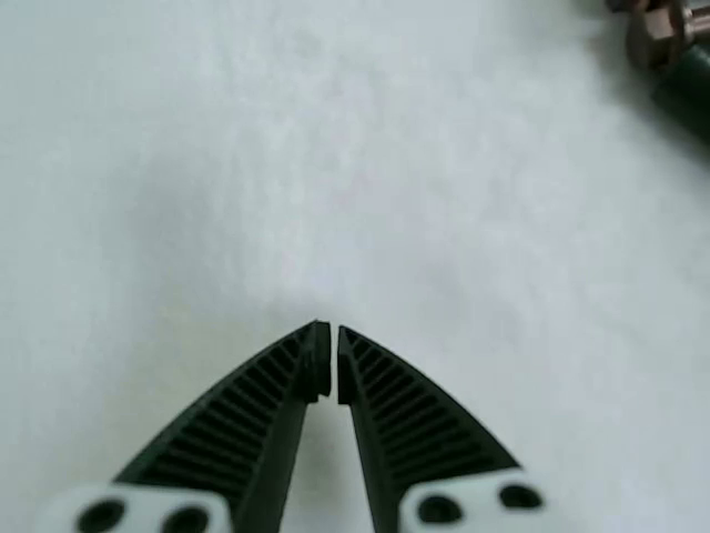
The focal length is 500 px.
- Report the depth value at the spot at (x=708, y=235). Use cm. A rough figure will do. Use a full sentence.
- The spot at (x=708, y=235) appears at a camera distance of 13 centimetres.
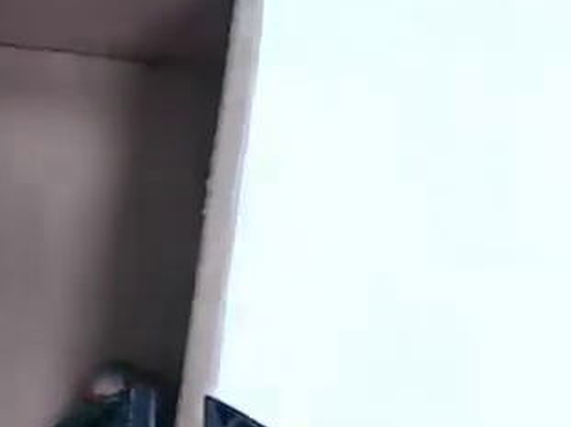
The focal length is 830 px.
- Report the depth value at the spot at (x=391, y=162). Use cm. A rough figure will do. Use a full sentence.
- The spot at (x=391, y=162) appears at a camera distance of 20 centimetres.
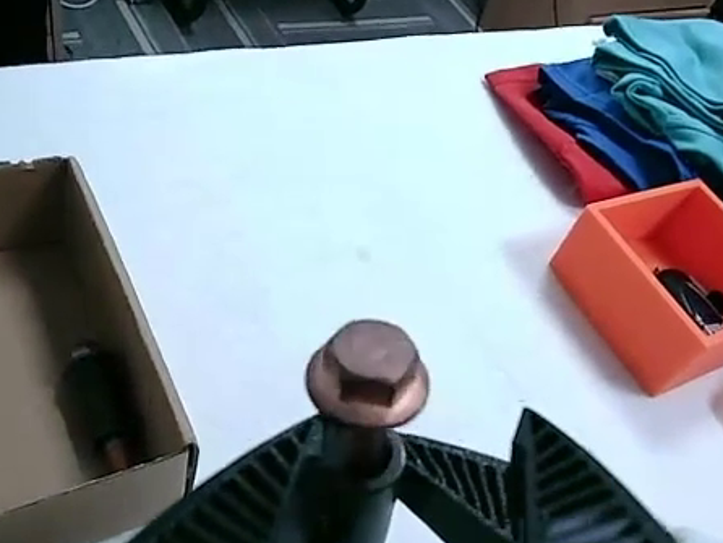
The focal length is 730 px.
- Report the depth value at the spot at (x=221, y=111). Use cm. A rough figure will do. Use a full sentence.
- The spot at (x=221, y=111) appears at a camera distance of 45 centimetres.
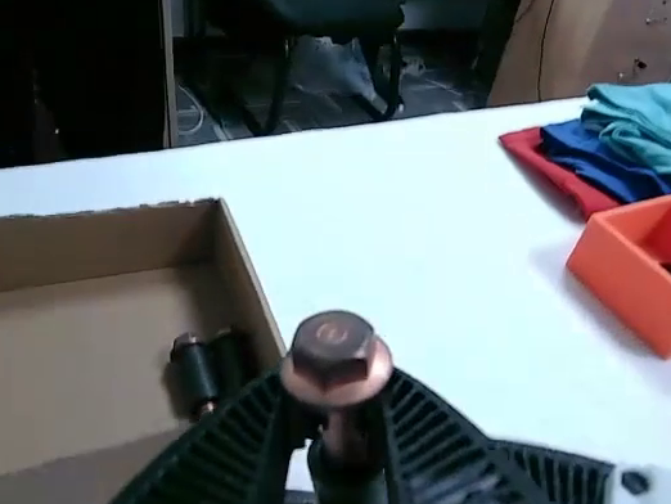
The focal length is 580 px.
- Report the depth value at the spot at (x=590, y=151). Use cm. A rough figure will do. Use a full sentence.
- The spot at (x=590, y=151) appears at a camera distance of 49 centimetres.
